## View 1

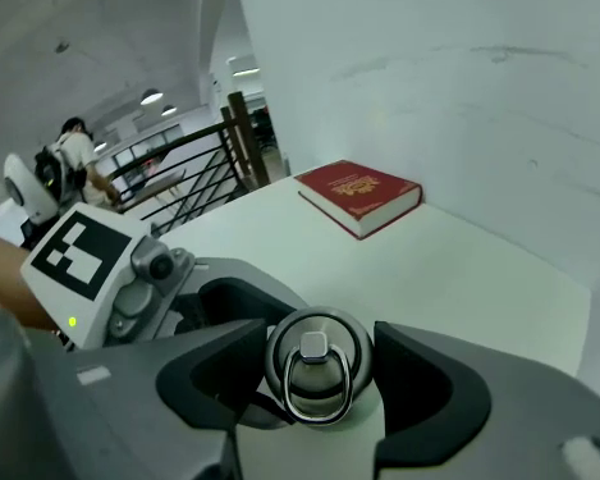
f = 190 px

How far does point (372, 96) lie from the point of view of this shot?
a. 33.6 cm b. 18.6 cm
a.
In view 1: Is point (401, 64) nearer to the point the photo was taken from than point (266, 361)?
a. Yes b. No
b.
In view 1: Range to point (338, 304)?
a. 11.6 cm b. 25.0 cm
b.
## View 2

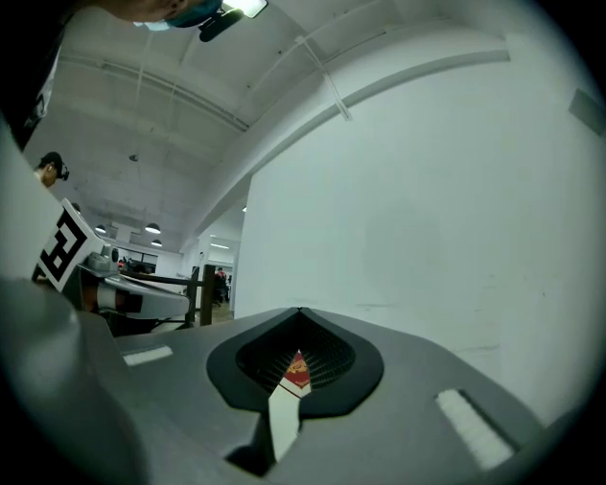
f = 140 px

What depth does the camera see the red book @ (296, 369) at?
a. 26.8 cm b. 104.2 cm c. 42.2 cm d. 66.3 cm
c.
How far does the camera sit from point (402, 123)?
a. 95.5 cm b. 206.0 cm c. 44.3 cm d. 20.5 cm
c.
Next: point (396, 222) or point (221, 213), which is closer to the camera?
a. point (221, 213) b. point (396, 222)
b.
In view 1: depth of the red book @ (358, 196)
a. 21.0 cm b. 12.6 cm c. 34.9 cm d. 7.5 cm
c.
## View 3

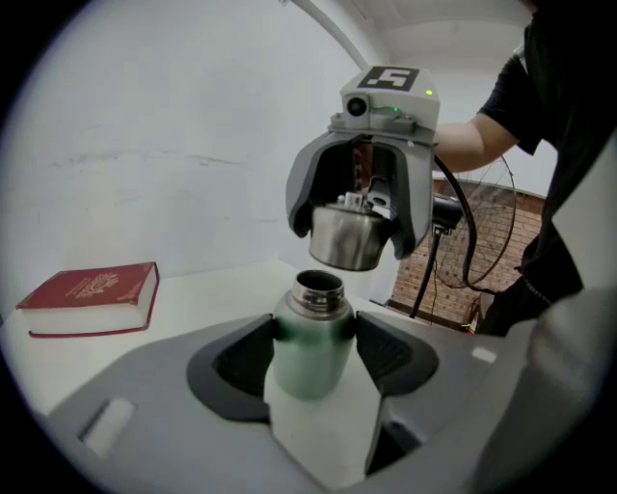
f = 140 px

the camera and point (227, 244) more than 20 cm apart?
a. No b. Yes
b.
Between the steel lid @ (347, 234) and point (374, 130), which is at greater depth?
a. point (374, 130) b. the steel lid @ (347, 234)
a.
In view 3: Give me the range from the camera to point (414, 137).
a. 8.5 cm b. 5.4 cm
a.
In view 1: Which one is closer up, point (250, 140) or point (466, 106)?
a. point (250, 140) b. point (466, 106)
b.
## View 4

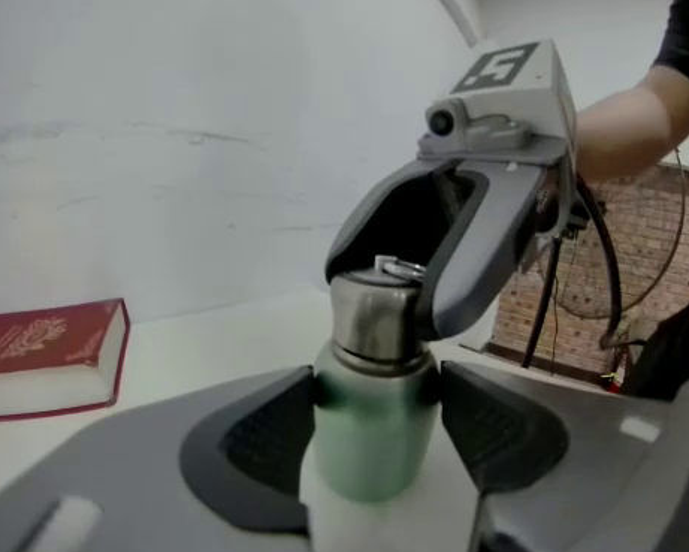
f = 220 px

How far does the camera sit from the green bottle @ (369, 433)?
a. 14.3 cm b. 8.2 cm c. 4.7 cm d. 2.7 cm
b.
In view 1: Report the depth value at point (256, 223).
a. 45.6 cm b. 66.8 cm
a.
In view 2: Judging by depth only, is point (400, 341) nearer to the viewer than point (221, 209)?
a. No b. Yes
b.
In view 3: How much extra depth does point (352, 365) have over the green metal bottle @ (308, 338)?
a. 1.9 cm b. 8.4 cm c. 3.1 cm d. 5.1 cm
b.
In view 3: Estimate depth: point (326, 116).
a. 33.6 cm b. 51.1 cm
b.
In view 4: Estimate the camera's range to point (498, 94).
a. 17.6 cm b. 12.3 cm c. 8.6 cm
c.
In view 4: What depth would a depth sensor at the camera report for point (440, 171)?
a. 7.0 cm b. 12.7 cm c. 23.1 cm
b.
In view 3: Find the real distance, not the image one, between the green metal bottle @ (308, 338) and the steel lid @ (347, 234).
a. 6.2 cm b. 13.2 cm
a.
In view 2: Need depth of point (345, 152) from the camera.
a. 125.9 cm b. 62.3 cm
b.
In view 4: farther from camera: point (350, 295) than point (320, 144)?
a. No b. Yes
a.
